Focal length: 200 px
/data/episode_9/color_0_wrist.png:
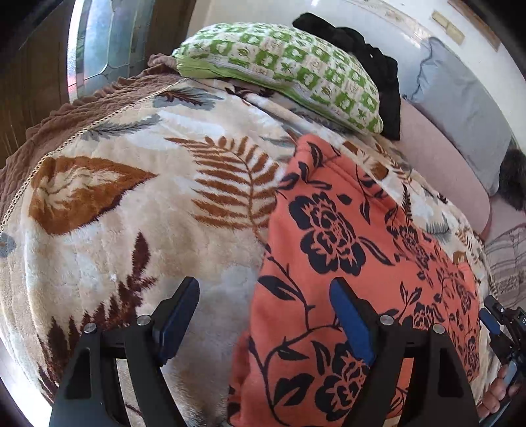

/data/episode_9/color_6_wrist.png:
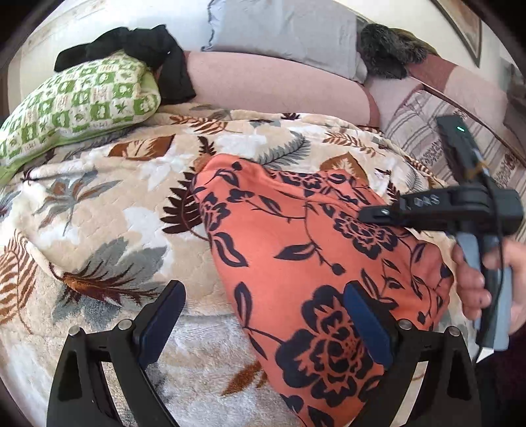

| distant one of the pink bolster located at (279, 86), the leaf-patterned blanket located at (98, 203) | The pink bolster. |
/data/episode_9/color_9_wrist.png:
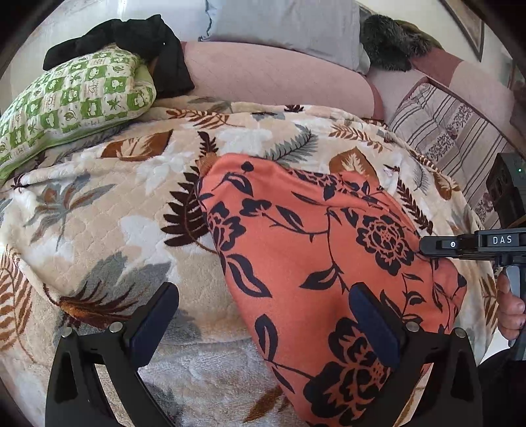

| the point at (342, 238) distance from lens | 15 centimeters. |
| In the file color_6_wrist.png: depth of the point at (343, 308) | 12 centimeters. |
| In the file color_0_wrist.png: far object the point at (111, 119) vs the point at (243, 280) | The point at (111, 119). |
